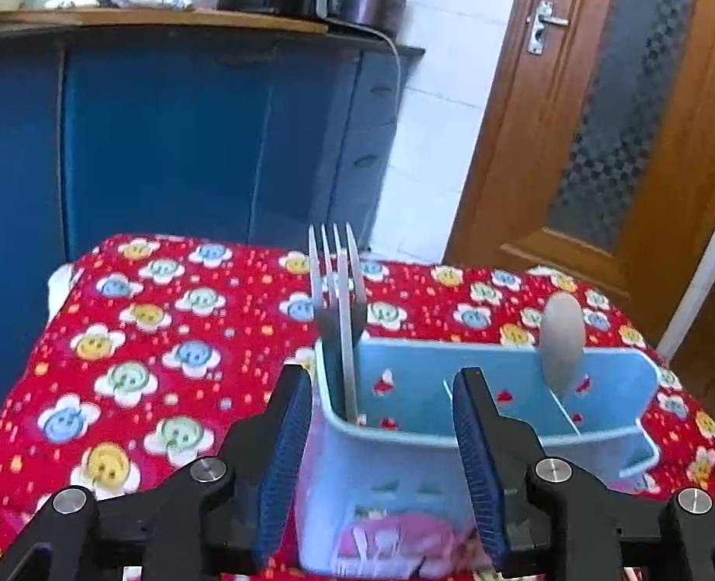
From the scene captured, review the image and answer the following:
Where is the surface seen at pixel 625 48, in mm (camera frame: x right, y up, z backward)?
(812, 729, -1150)

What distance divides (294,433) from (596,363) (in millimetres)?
206

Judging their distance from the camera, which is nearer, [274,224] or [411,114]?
[274,224]

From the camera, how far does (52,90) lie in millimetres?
471

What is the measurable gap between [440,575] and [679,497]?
193 millimetres

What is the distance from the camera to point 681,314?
1.374 metres

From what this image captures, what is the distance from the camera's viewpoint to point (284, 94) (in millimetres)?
939

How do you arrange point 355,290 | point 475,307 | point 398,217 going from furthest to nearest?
point 398,217 > point 475,307 > point 355,290

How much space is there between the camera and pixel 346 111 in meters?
1.216

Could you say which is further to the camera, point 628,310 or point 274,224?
point 628,310

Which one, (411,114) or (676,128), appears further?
(411,114)

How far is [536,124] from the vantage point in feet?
4.486

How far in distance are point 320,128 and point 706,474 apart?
1076mm

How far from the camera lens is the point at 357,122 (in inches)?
51.34

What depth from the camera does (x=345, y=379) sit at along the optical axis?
211 mm

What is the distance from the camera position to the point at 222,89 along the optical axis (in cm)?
76.4

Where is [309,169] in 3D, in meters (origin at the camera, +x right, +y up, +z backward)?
(-0.124, 0.304, -1.179)

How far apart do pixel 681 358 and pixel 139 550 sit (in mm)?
1676

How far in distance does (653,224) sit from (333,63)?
111.5cm

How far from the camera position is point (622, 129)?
1263 millimetres

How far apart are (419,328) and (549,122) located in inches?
47.85

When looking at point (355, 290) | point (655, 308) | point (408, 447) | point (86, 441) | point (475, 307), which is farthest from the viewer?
point (655, 308)

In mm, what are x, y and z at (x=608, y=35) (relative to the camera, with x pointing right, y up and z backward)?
(761, 770, -1154)
